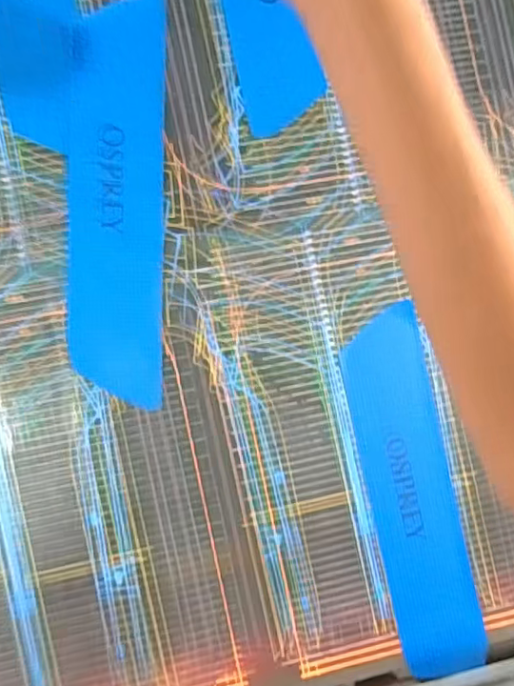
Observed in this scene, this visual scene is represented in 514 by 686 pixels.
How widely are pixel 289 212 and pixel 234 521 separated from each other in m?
0.38

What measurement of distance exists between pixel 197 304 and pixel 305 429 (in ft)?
0.64

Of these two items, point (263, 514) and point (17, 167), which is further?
point (17, 167)

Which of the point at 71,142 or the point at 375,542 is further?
the point at 71,142

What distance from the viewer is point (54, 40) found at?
812 millimetres

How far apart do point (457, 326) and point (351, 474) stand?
43.8 centimetres

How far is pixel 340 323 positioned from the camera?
70.4cm

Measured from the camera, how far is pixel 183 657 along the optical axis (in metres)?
0.64

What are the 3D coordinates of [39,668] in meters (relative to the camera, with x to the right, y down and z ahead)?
(-0.236, 0.370, 0.650)

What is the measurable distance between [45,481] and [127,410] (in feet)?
0.39

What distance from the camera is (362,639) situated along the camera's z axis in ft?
2.05

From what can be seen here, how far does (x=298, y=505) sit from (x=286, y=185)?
0.39m

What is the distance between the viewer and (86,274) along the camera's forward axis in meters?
0.74

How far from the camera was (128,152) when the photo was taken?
773mm

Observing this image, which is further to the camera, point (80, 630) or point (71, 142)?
point (71, 142)

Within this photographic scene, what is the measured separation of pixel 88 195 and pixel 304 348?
30.8cm

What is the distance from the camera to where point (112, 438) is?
2.294 feet

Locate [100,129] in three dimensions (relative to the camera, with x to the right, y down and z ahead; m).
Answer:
(-0.171, -0.242, 0.784)

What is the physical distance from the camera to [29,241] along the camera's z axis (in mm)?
758

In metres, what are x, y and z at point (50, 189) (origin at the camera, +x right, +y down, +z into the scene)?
(-0.225, -0.167, 0.771)

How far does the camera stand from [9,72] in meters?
0.81
